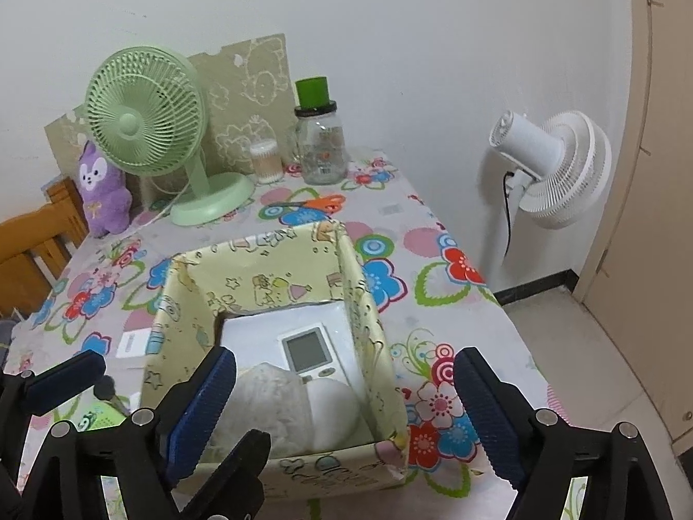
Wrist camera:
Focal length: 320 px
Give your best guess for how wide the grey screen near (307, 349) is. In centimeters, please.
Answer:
Approximately 3.3 centimeters.
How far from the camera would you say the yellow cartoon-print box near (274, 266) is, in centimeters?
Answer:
28.1 centimeters or so.
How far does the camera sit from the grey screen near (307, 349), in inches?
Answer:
Looks like 10.1 inches.
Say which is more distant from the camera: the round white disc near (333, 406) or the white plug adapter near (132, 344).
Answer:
My answer is the white plug adapter.
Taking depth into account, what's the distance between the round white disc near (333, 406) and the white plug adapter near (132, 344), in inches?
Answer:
Roughly 9.5 inches in a straight line.
